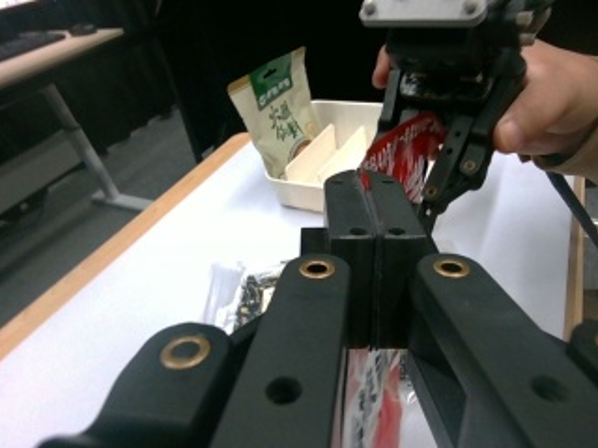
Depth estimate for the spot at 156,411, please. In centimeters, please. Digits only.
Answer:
5.1
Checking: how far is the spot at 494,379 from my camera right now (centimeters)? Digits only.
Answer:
5.0
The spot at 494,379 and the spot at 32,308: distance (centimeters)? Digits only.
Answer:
59.2
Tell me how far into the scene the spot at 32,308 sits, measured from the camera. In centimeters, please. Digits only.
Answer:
52.1
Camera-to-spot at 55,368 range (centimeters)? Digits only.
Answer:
42.0
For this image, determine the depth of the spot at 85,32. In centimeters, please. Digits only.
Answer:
148.1
